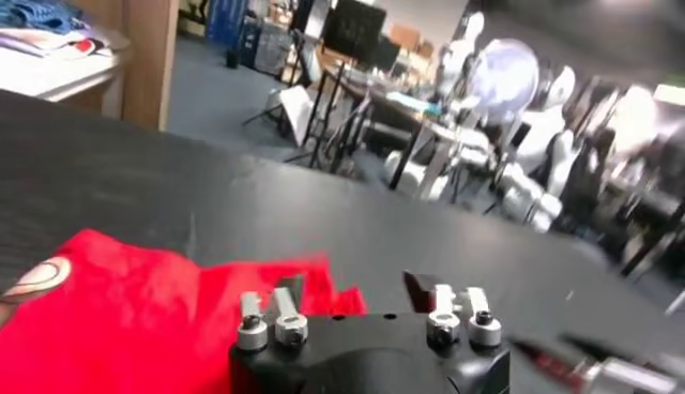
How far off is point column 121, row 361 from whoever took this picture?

0.229 meters.

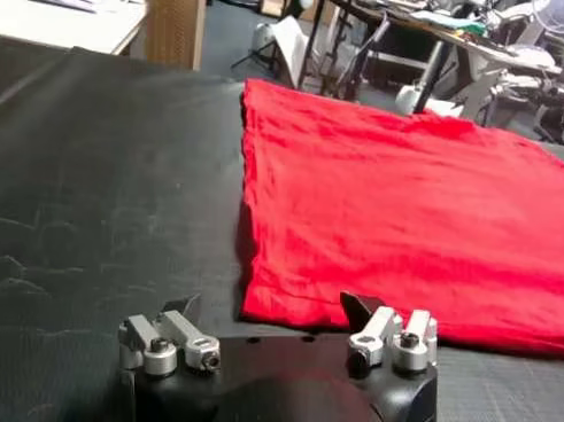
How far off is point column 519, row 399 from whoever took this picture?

0.233 meters.

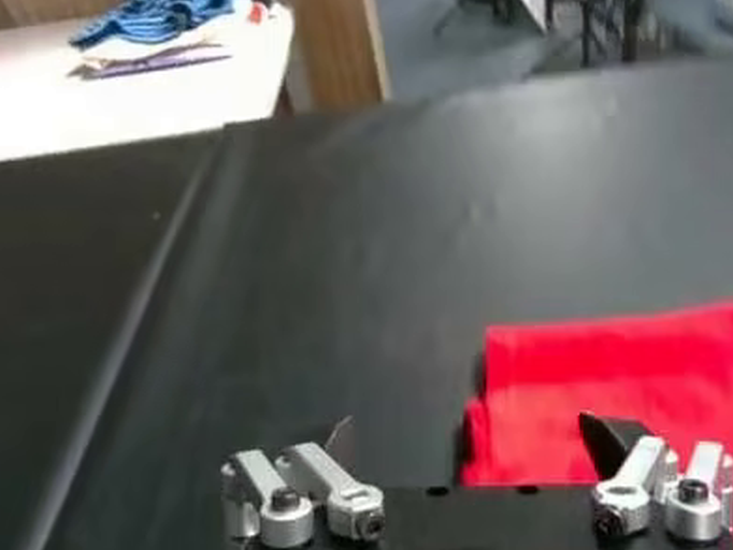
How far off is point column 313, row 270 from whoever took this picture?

0.440 meters.

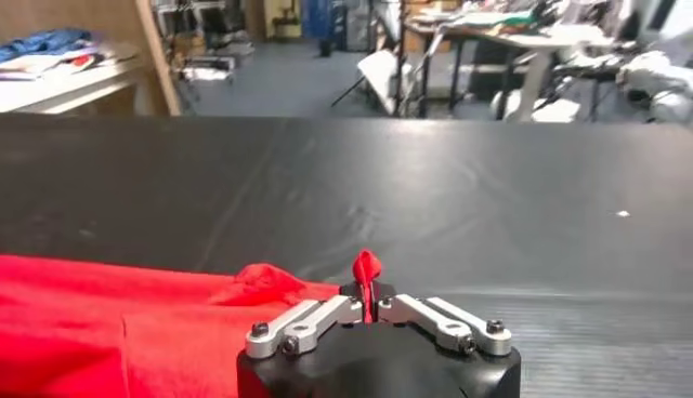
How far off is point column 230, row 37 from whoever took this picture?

5.374 meters.

